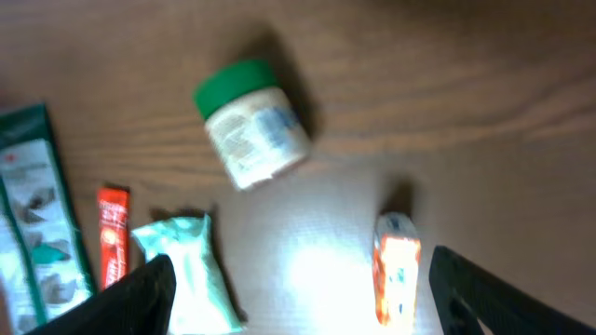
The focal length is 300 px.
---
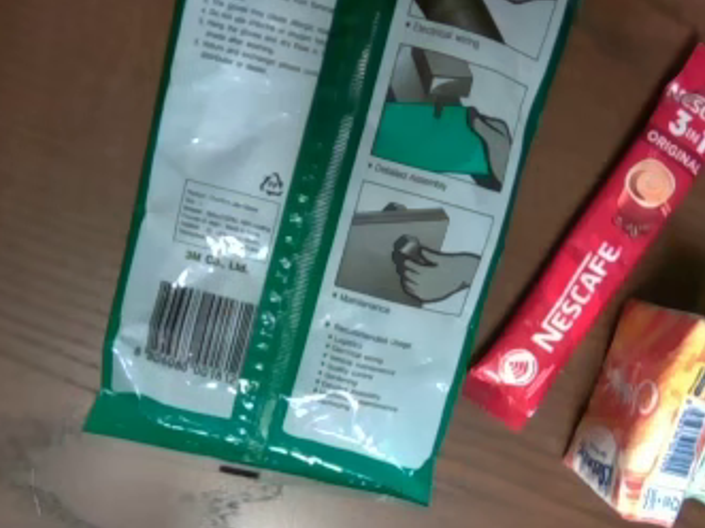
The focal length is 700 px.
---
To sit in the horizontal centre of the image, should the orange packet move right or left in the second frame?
left
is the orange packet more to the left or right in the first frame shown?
left
